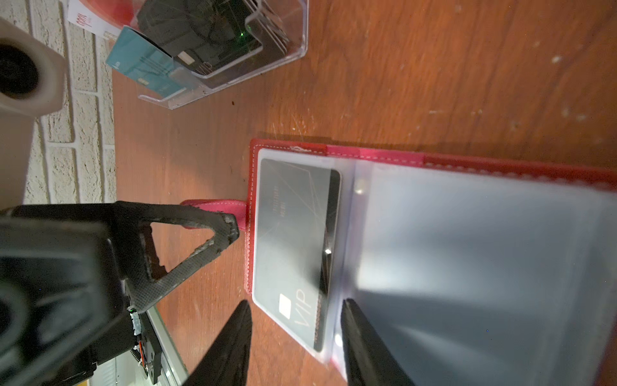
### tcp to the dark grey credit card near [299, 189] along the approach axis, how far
Still 3.6 centimeters.

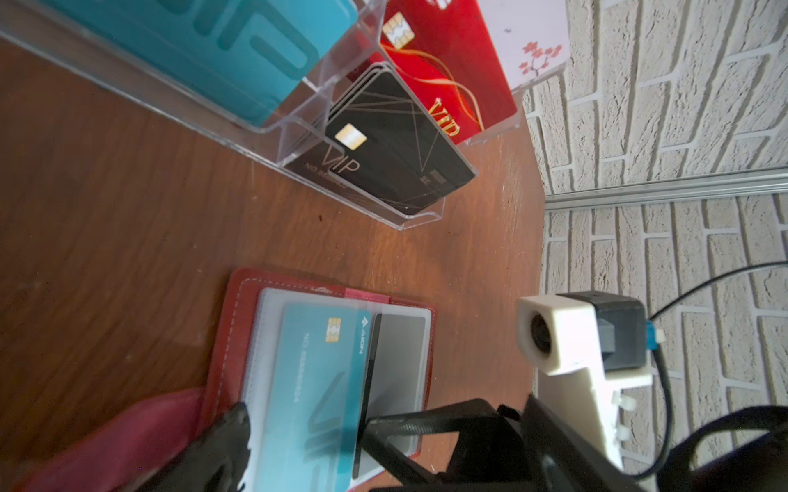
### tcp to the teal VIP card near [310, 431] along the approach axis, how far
Still 1.6 centimeters.

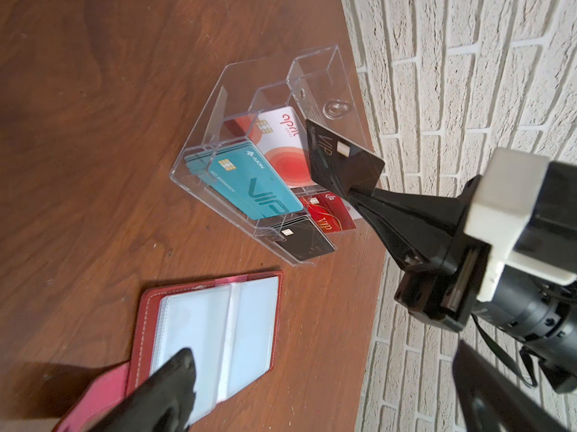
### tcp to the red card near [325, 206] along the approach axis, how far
Still 18.7 centimeters.

